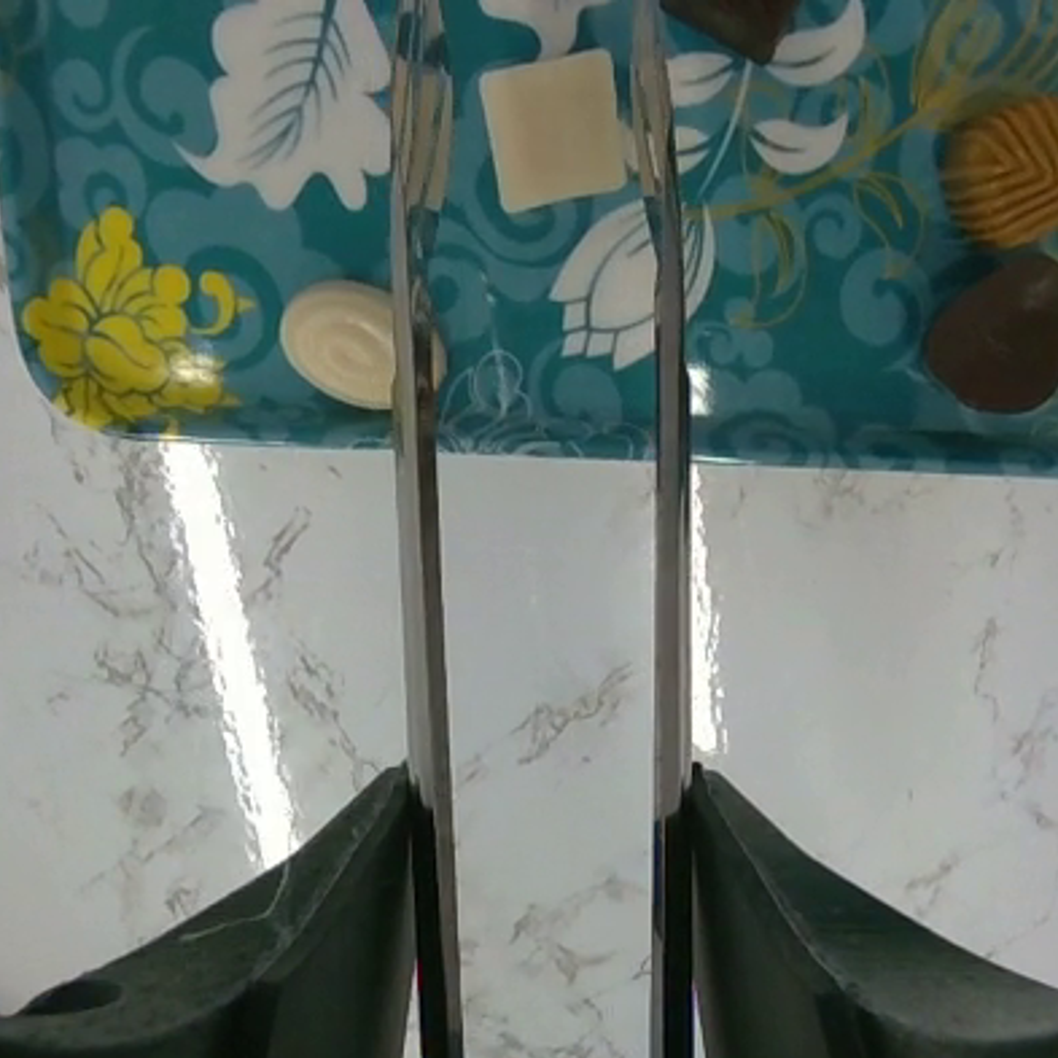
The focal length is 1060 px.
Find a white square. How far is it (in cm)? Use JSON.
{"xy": [553, 119], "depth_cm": 21.6}
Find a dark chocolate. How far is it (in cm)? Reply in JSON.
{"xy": [1002, 337], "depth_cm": 23.0}
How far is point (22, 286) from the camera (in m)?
0.231
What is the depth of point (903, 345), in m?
0.248
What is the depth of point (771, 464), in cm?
24.5
